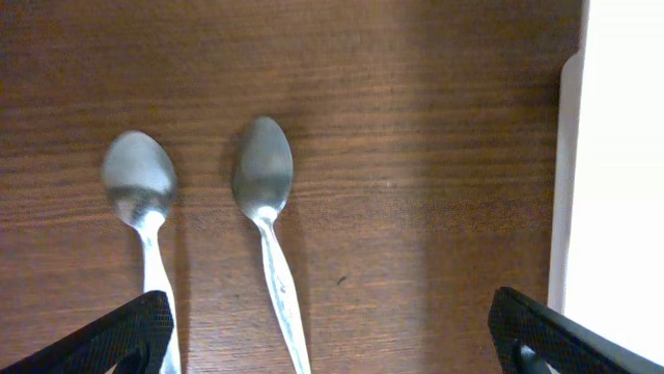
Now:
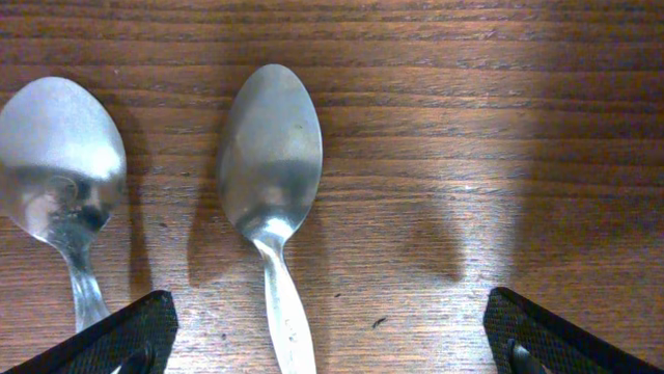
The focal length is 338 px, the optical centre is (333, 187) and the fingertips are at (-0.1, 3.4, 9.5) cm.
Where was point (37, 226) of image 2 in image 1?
[127, 217]
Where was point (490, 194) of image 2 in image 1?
[403, 188]
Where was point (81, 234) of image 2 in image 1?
[150, 222]
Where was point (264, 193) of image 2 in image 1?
[260, 192]
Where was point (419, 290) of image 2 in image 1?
[366, 256]
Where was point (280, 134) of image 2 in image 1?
[269, 157]
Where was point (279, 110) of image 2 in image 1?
[268, 143]
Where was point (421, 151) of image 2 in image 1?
[358, 163]
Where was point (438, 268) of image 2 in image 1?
[377, 239]
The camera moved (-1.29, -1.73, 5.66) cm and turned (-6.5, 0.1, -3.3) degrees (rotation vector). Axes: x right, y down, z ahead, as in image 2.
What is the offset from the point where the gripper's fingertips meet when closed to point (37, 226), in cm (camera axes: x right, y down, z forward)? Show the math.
Same point in image 1: (127, 217)
Lens distortion: small
Corrected for the turn = (127, 217) rotated by (6.5, -0.1, 3.3) degrees = (126, 167)
Disparity in x = 126 - 37 = 89 px
Pixels from centre = 126 - 333 = -207 px
Depth = (focal length · move right - pixels from centre · move ahead) / disparity = (338 · (-1.29) - (-207) · 5.66) / 89 = (-436.02 - (-1171.62)) / 89 = 735.6 / 89 = 8.3 cm
Right of the camera = (x - centre x) · depth / focal length = (37 - 333) · 8.3 / 338 = -7.3 cm
Down from the camera = (y - centre y) · depth / focal length = (226 - 187) · 8.3 / 338 = 1.0 cm
Offset = (right, down, depth) - fingertips = (-7.3, 1.0, 8.3) - (-0.1, 3.4, 9.5) = (-7.2, -2.4, -1.2) cm
Is that point where the fingertips would close? no
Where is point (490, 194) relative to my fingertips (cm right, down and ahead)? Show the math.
Same point in image 1: (403, 188)
Lens distortion: small
Corrected for the turn = (403, 188) rotated by (6.5, -0.1, 3.3) degrees = (404, 154)
Disparity in x = 404 - 490 = -86 px
Pixels from centre = 404 - 333 = 71 px
Depth = (focal length · move right - pixels from centre · move ahead) / disparity = (338 · (-1.29) - 71 · 5.66) / (-86) = (-436.02 - 401.86) / (-86) = -837.88 / (-86) = 9.7 cm
Right of the camera = (x - centre x) · depth / focal length = (490 - 333) · 9.7 / 338 = 4.5 cm
Down from the camera = (y - centre y) · depth / focal length = (194 - 187) · 9.7 / 338 = 0.2 cm
Offset = (right, down, depth) - fingertips = (4.5, 0.2, 9.7) - (-0.1, 3.4, 9.5) = (4.6, -3.2, 0.2) cm
Is that point where the fingertips would close? no
